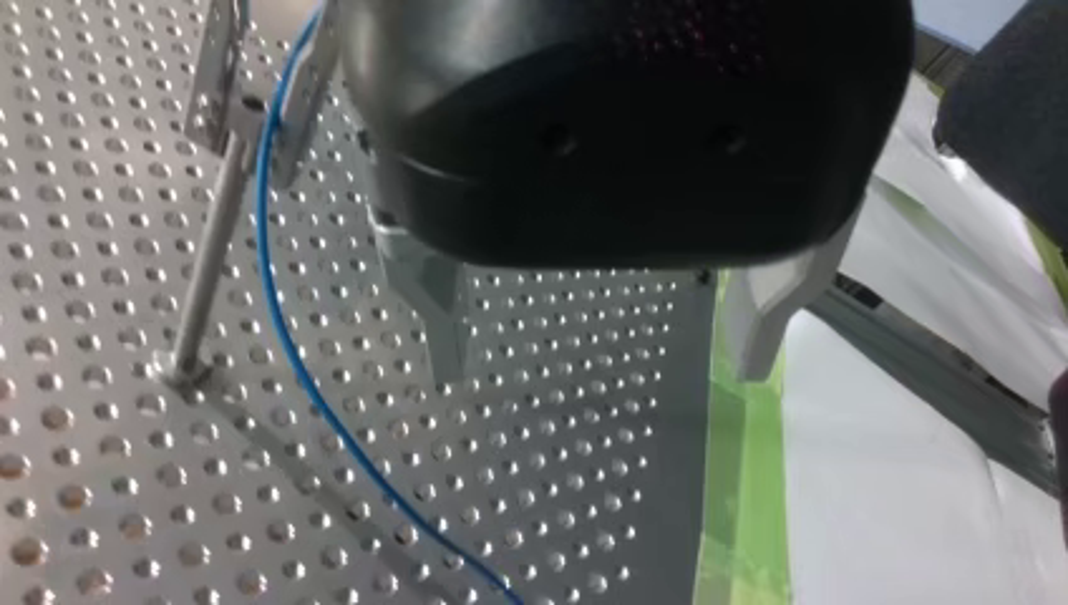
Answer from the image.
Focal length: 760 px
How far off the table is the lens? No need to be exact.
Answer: It's 26 cm up.
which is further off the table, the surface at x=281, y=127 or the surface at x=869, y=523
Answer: The surface at x=281, y=127 is higher.
